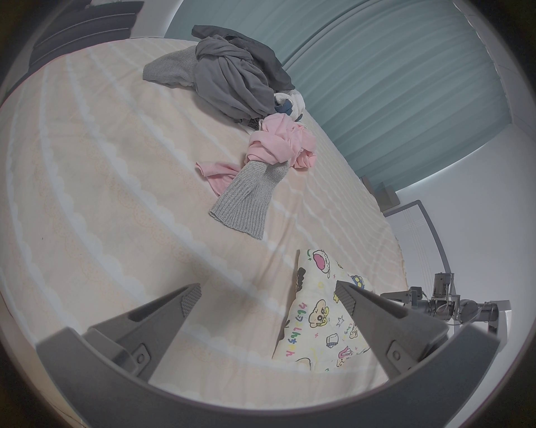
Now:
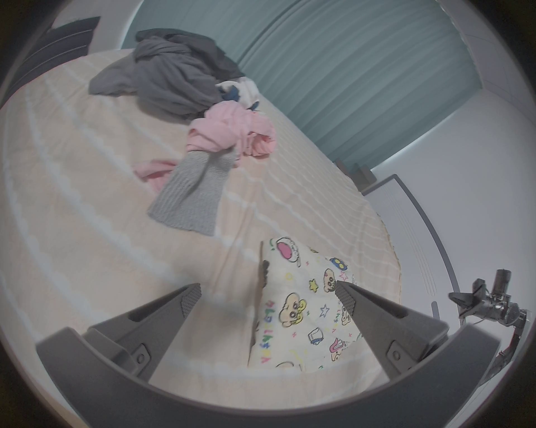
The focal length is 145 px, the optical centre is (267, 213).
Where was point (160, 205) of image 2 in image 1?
[222, 206]
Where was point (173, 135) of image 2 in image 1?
[228, 138]
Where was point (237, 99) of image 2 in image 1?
[289, 113]
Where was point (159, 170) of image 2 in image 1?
[221, 173]
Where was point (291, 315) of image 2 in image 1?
[319, 318]
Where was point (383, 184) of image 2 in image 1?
[406, 208]
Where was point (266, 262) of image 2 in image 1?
[302, 270]
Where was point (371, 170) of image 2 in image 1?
[396, 192]
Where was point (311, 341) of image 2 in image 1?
[327, 344]
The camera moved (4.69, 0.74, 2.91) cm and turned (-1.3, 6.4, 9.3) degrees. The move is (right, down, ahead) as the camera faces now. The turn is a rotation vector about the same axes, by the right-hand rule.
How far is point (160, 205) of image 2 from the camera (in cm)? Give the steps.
In image 1: (222, 206)
Lens distortion: too large to triangulate
Estimated depth: about 15.1 cm
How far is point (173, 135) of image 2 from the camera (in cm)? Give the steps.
In image 1: (228, 138)
Lens distortion: too large to triangulate
Estimated depth: about 22.2 cm
